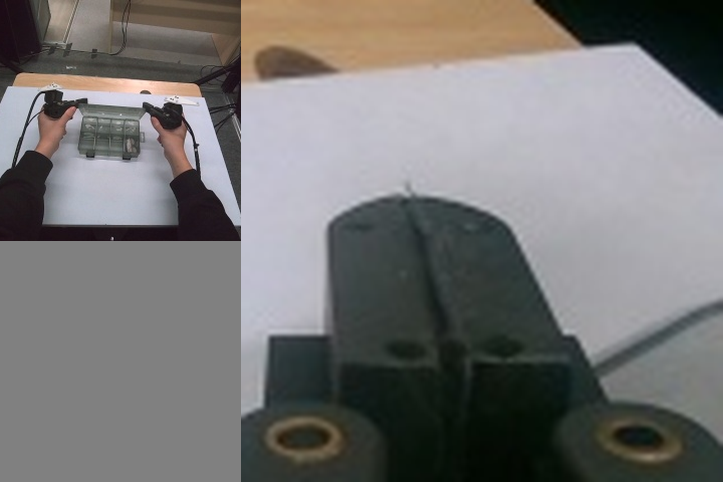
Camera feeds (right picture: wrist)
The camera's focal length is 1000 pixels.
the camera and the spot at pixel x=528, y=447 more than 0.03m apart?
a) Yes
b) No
a

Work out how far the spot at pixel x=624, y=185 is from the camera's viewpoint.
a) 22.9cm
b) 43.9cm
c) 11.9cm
b

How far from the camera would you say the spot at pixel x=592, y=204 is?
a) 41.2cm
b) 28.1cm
a

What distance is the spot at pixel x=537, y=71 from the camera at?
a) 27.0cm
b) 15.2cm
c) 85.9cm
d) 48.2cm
d

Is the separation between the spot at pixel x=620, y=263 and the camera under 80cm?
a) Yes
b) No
a

